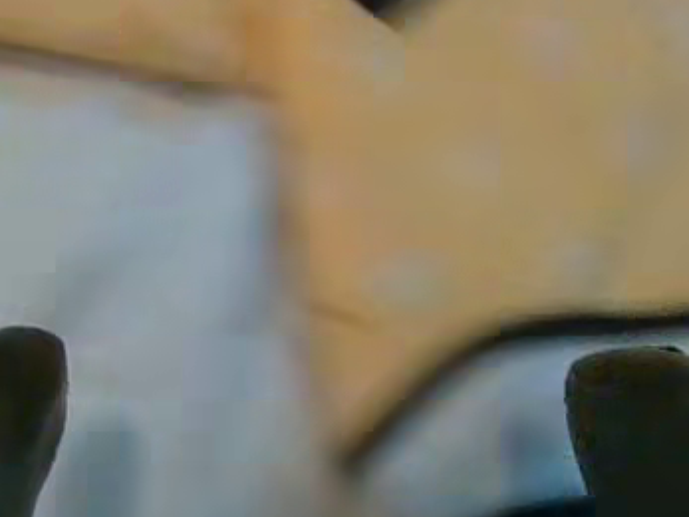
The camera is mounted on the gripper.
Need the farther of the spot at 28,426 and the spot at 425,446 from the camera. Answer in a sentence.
The spot at 425,446, it's more distant.
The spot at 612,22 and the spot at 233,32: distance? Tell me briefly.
Close to 72 mm.
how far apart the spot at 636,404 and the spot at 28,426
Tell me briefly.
Straight line: 66 mm.
